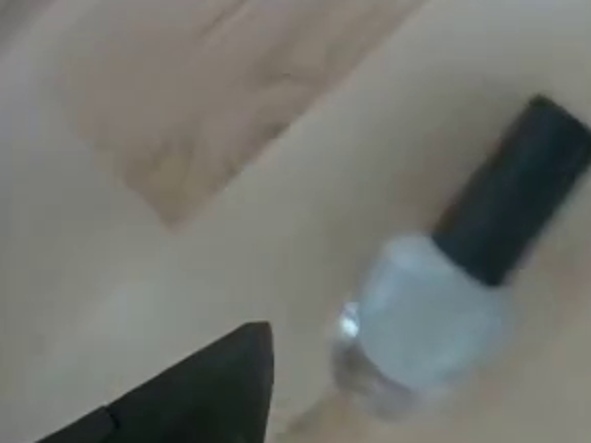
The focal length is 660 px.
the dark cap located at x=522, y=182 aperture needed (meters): 0.016
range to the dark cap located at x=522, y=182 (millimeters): 119
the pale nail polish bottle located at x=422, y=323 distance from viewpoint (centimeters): 12.5
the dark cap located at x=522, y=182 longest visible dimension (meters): 0.034
